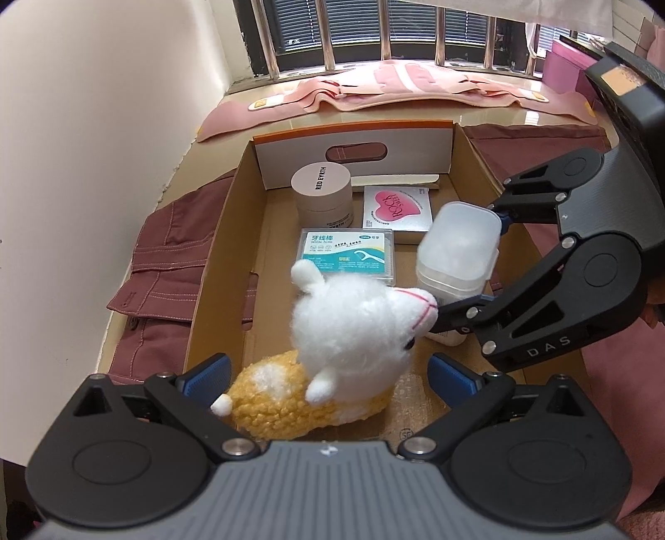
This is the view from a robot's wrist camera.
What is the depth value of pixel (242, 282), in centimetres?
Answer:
25.5
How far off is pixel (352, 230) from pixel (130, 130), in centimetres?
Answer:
32.8
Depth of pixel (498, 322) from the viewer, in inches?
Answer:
5.3
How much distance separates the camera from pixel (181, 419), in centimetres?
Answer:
6.7
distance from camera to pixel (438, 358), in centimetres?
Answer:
13.0
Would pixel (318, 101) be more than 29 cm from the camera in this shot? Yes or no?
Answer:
Yes
